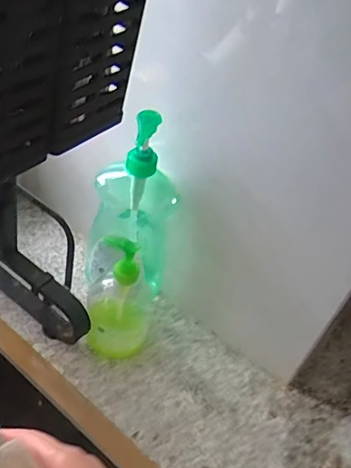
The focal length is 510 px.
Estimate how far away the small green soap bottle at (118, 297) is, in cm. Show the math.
Opposite edges: (124, 237), (114, 359)
Actual size: about 14.8 cm
Size in the image = sqrt((124 - 114)^2 + (359 - 237)^2) = 122 px
Distance = focal length * actual size / size in the image = 510 * 14.8 / 122 = 61.9 cm
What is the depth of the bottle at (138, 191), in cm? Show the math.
Opposite edges: (147, 109), (153, 296)
Actual size: about 23.7 cm
Size in the image = sqrt((153 - 147)^2 + (296 - 109)^2) = 187 px
Distance = focal length * actual size / size in the image = 510 * 23.7 / 187 = 64.6 cm
